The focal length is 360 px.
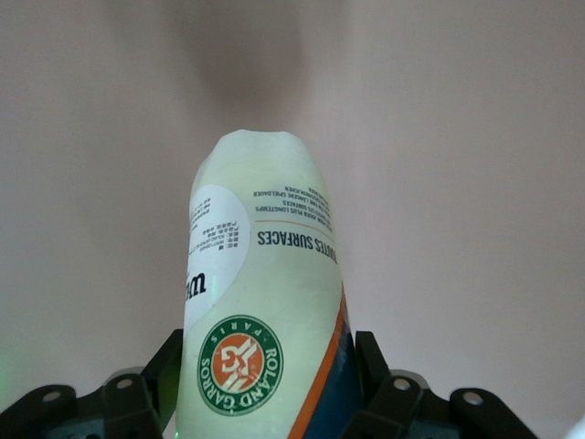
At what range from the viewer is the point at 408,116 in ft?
0.842

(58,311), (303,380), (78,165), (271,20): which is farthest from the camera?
(58,311)

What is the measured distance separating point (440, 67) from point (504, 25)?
43 millimetres

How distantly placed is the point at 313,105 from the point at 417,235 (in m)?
0.154

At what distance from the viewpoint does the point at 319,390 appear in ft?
0.358

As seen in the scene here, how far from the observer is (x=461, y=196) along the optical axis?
0.968ft

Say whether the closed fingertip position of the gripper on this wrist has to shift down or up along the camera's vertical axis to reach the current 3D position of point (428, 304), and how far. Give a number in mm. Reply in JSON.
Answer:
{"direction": "down", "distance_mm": 24}

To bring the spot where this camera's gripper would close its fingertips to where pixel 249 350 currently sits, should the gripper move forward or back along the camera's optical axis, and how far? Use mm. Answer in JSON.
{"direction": "back", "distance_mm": 55}

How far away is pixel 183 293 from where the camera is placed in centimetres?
37.1

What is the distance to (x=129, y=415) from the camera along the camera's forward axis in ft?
0.294

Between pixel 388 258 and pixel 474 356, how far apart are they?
0.199 m

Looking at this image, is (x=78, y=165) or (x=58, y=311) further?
(x=58, y=311)

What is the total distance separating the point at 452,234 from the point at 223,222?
0.255m

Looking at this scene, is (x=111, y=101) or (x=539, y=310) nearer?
(x=111, y=101)

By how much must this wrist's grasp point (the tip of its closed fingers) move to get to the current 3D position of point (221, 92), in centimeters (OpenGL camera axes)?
(-4.2, 15.4, -8.5)

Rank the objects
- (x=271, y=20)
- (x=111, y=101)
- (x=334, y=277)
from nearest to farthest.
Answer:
(x=334, y=277)
(x=271, y=20)
(x=111, y=101)

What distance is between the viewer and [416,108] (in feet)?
0.831

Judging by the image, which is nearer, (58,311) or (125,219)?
(125,219)

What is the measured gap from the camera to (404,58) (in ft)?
0.769

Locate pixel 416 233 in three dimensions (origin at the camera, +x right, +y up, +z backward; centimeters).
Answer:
(11.0, -0.9, -32.3)

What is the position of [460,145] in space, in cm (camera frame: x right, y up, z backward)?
(12.5, 5.9, -26.8)

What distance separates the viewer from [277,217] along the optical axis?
0.434 feet

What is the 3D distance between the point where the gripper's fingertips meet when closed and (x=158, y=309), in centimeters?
26.4

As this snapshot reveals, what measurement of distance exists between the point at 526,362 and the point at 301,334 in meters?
0.443

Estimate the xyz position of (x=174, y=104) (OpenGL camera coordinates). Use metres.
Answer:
(-0.087, 0.086, -0.254)

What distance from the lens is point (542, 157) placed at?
0.272 m

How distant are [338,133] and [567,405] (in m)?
0.510
